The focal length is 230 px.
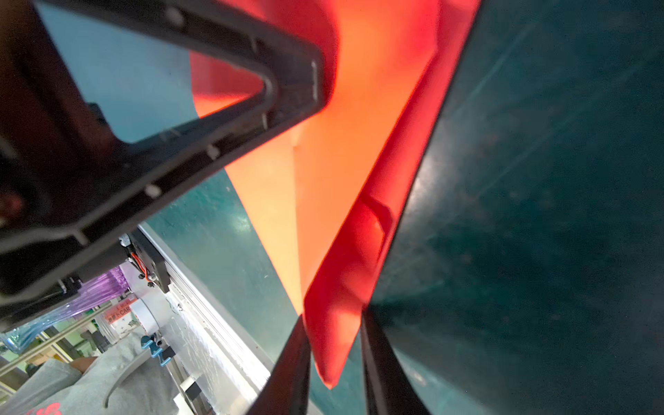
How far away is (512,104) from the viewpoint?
4.5cm

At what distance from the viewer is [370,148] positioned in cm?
6.3

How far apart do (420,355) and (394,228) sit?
51 millimetres

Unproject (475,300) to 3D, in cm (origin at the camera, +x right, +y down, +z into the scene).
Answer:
(3.9, 2.8, 6.5)

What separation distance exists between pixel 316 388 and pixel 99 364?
1175 mm

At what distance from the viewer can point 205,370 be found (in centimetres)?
41.9

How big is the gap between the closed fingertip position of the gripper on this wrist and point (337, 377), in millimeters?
24

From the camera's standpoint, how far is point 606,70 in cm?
3.7

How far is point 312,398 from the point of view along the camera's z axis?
16.3 centimetres

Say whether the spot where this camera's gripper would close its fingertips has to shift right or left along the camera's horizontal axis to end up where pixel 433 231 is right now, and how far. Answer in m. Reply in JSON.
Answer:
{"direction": "right", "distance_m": 0.029}

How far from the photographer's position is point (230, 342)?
244mm

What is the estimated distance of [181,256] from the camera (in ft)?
0.785

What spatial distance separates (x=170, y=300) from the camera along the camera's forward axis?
342 mm

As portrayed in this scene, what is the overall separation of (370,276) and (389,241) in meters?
0.016

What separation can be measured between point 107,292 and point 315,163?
0.880 meters

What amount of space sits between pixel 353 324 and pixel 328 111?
0.075m

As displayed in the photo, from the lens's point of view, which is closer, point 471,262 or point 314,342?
point 471,262

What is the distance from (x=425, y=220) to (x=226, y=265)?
154mm

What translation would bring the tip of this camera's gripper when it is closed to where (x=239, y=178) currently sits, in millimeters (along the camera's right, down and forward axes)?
(-43, -57, 13)

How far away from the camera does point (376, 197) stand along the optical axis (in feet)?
0.219

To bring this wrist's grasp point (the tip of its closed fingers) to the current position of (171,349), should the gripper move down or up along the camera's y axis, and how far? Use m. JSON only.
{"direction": "down", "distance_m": 0.346}

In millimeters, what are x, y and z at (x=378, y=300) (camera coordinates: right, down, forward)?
(17, 38, 87)

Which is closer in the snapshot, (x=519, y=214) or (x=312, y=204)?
(x=519, y=214)

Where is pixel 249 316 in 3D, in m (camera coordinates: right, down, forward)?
(-0.066, 0.090, 0.182)

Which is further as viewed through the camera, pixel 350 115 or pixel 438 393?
pixel 438 393
